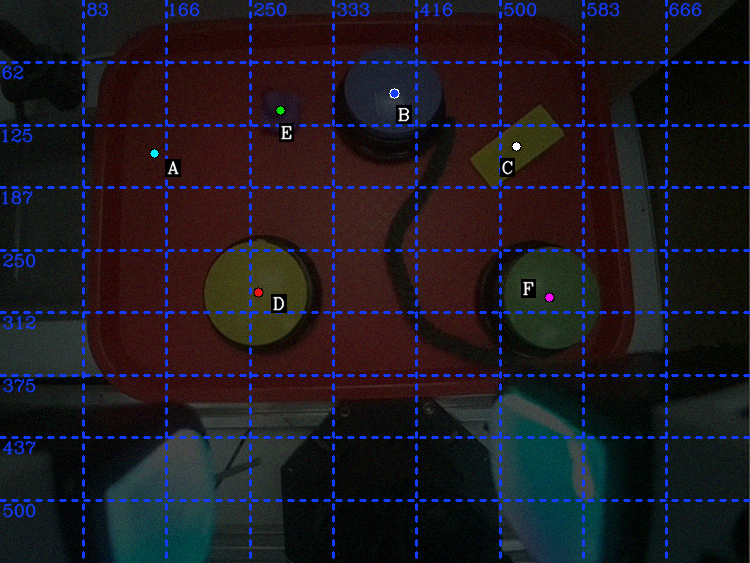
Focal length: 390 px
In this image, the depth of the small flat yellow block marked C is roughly thirty centimetres.
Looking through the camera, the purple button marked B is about twenty-eight centimetres away.
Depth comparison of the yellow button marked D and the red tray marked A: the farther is the red tray.
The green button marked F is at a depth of twenty-six centimetres.
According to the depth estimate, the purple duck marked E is twenty-nine centimetres from the camera.
